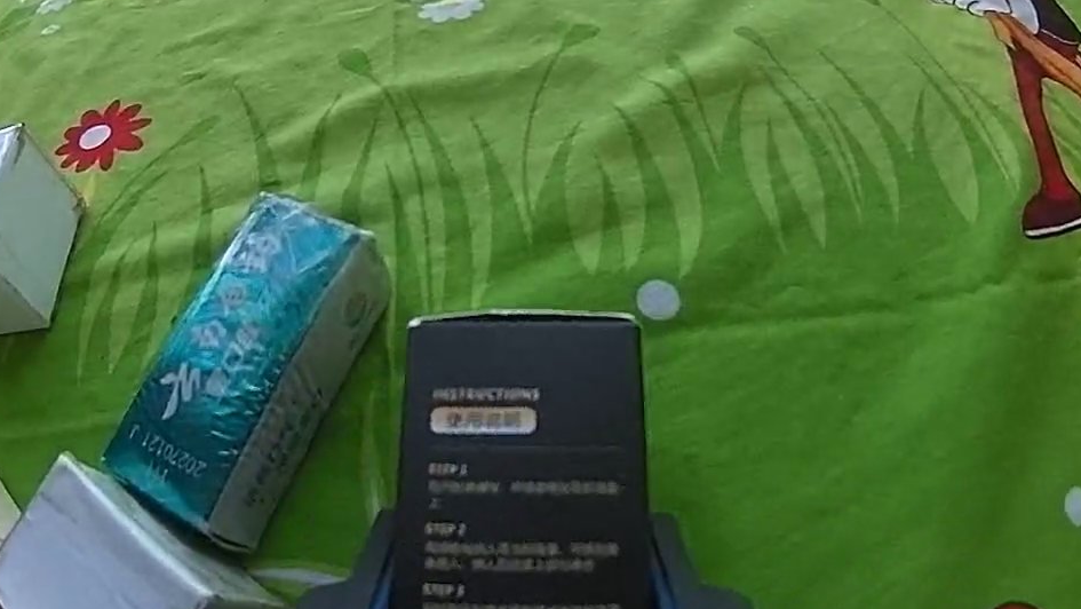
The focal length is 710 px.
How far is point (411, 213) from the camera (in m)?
0.173
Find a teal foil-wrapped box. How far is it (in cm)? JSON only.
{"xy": [254, 378], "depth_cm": 12.8}
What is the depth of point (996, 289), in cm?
15.6
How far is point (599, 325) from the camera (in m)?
0.113
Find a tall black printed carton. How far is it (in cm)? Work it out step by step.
Pixel: (519, 584)
Edges: (395, 576), (652, 586)
Apparent size = sqrt((652 - 395)^2 + (586 - 576)^2) = 257 px
Actual size: about 3.7 cm
Distance from the camera = focal length * actual size / apparent size = 710 * 3.7 / 257 = 10.2 cm
